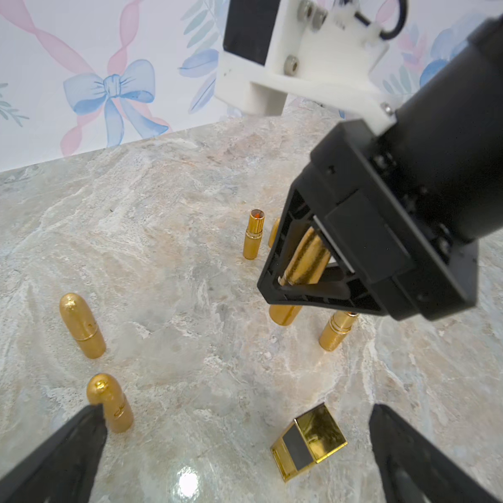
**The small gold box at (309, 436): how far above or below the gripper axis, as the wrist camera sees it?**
0.069 meters down

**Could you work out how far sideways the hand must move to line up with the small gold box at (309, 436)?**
0.040 meters to the right

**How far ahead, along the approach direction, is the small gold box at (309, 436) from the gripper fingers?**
0.037 meters

